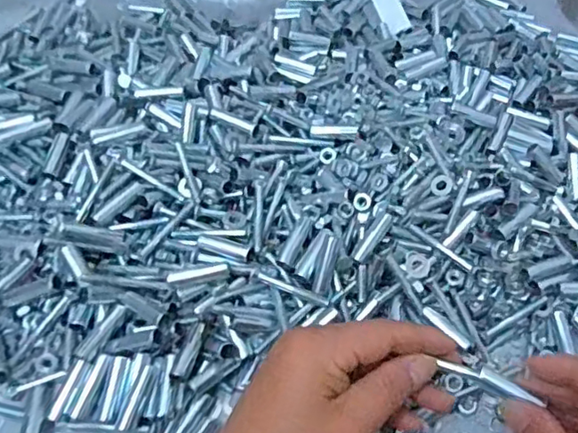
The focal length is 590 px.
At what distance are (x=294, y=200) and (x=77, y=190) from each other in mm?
162

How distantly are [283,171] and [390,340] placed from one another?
18.4 cm

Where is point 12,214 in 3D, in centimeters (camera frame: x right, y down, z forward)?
(-19.7, -0.4, 48.9)

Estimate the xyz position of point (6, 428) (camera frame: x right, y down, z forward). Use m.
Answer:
(-0.163, 0.126, 0.407)

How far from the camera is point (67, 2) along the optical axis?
0.649 metres

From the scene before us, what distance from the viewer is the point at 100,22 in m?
0.617

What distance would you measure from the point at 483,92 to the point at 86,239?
331 mm

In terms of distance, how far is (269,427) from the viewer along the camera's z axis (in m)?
0.298

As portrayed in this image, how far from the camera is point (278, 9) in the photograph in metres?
0.616

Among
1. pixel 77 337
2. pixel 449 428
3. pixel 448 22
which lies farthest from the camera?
pixel 448 22

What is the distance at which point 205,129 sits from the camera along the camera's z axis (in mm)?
485

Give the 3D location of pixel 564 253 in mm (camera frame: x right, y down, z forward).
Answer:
(201, 27, 400)

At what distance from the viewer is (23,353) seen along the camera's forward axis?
1.407 ft

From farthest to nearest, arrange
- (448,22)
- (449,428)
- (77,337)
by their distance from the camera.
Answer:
(448,22), (77,337), (449,428)

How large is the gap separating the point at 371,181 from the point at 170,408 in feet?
0.657

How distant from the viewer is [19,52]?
0.599 meters

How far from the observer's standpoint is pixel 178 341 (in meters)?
0.411

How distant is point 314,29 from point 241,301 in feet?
0.999

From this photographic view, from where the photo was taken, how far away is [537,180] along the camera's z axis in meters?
0.442

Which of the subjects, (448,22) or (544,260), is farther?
(448,22)

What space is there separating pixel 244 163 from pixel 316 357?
0.685 ft
